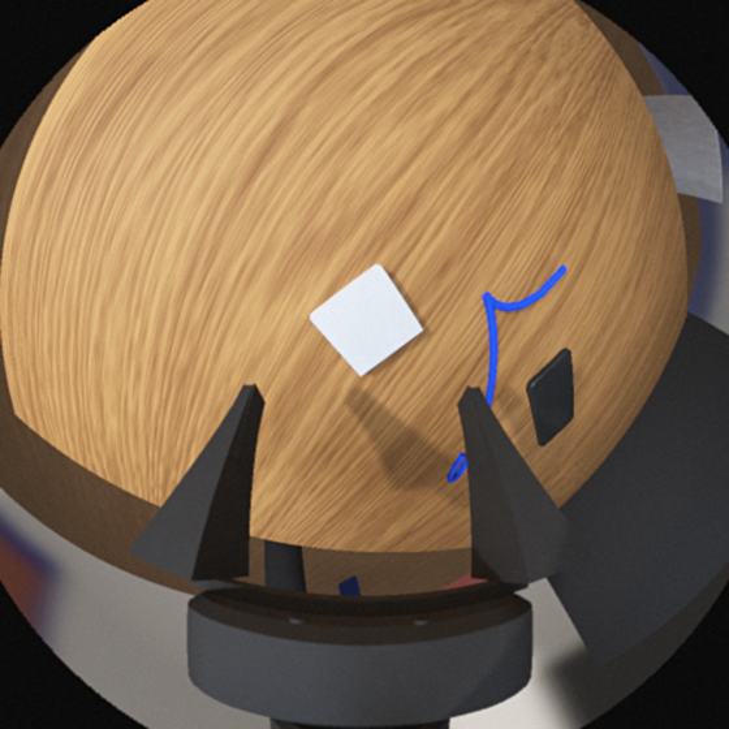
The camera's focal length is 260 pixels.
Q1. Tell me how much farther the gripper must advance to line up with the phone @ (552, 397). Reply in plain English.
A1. Still 62 millimetres.

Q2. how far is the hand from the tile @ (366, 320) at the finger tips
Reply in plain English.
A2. About 53 millimetres from the tile @ (366, 320).

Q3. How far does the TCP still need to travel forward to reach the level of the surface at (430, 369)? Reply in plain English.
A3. Roughly 56 millimetres.

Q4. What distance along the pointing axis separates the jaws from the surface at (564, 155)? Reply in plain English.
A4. 151 millimetres along the approach axis.

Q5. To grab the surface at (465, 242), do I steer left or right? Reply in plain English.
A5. From what I can see, right.

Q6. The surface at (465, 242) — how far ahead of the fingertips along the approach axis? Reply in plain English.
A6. About 94 millimetres.

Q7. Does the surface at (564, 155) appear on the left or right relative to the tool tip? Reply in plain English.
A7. Going by the photo, right.

